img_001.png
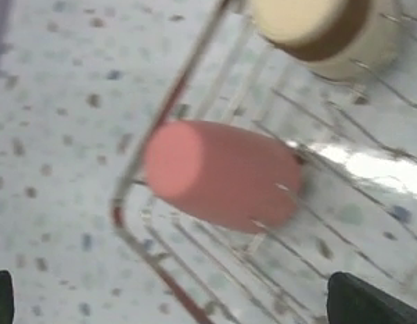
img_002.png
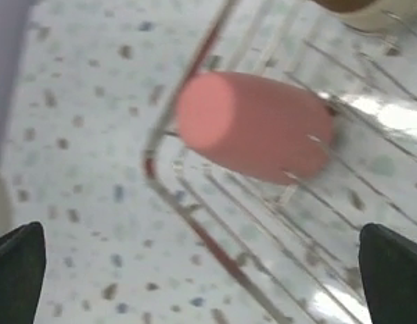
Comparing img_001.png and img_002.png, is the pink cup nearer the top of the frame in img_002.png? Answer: Yes.
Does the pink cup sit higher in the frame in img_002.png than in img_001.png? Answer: Yes.
